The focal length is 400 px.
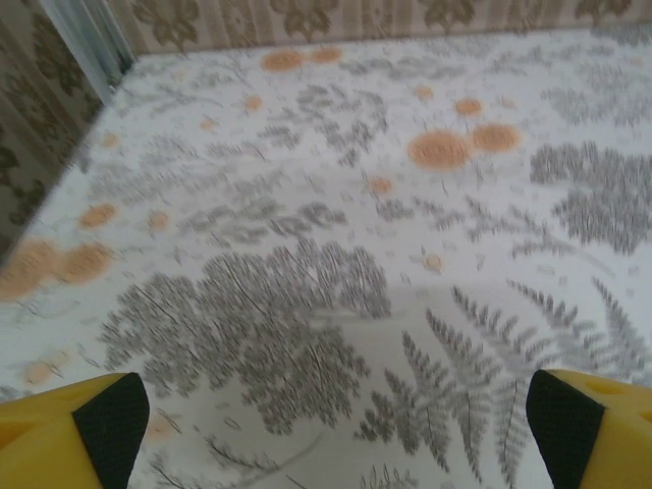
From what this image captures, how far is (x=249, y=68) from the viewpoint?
365mm

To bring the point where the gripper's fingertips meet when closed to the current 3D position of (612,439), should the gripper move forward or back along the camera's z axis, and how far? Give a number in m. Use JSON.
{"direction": "back", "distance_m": 0.027}

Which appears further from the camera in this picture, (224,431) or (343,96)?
(343,96)

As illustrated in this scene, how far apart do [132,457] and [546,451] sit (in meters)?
0.092

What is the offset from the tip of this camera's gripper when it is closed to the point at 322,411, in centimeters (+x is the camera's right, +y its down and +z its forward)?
(-0.5, 4.1, 8.7)

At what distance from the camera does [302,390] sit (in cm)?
18.7

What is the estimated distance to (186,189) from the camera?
0.277 m

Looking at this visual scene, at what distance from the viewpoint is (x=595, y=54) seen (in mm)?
327

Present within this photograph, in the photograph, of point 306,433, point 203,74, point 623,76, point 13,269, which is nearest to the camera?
point 306,433

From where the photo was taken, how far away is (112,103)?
35.2 cm

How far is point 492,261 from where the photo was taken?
0.717 ft

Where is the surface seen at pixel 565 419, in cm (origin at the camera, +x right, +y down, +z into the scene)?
(4.8, 3.5, 7.9)

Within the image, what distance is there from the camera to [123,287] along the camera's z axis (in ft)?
0.760

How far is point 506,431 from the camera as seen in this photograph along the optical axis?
0.168 metres

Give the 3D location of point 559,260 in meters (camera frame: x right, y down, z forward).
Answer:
(0.126, 0.008, 0.215)

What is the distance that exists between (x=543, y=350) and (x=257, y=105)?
271mm

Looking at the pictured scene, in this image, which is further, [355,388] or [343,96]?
[343,96]

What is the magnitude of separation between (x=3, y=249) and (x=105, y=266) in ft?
0.463

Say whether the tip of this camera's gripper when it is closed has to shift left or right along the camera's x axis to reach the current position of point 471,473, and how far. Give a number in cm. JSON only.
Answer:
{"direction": "right", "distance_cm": 5.6}

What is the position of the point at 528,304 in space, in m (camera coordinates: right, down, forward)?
(0.102, 0.030, 0.202)

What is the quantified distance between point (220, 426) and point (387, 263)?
118mm

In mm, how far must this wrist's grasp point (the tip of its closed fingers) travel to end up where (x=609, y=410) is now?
54

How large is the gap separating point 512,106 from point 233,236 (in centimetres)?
22.6

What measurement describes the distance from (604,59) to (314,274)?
30.3 centimetres

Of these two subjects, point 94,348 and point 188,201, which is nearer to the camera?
point 94,348

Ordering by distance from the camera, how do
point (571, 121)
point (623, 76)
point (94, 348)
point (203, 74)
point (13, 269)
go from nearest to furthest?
1. point (94, 348)
2. point (13, 269)
3. point (571, 121)
4. point (623, 76)
5. point (203, 74)

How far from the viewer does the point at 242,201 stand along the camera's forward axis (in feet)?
0.867
